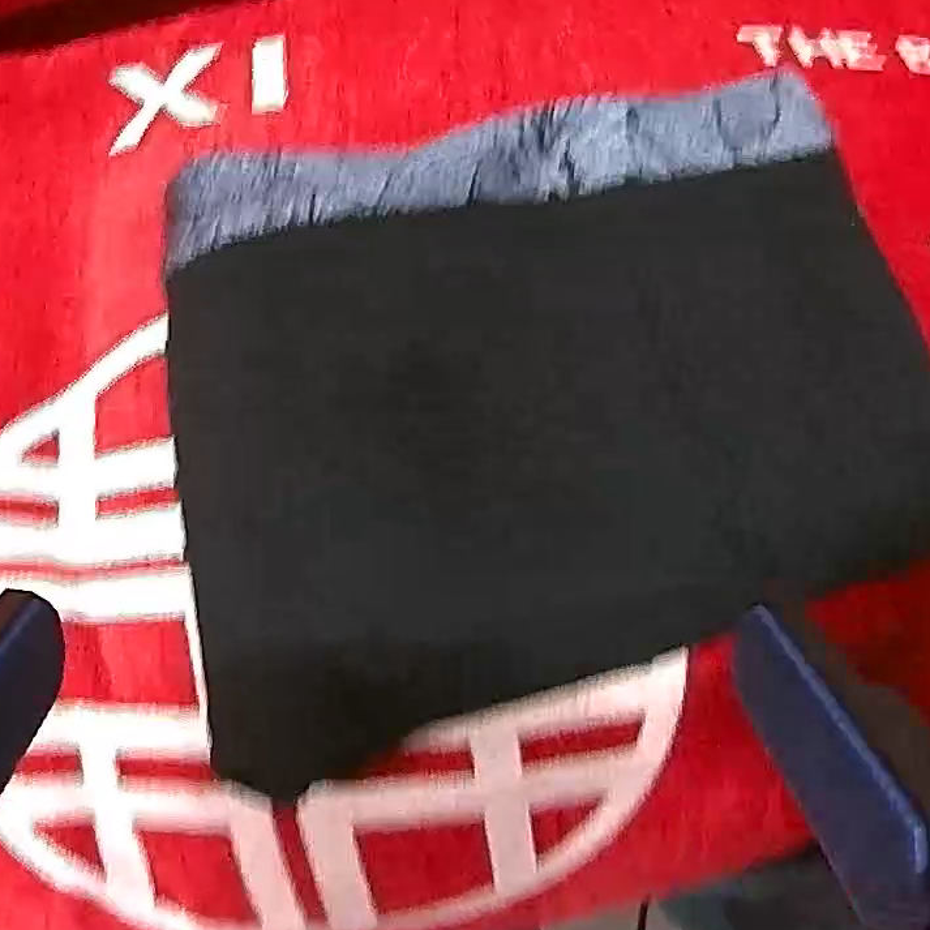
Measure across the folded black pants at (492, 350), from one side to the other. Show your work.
Actual size ≈ 20.5 cm
Edges: (416, 149), (614, 671)
Size in the image = √((614 − 416)² + (671 − 149)²) = 558 px
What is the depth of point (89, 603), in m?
0.308
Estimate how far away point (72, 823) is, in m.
0.275
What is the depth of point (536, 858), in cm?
27.2
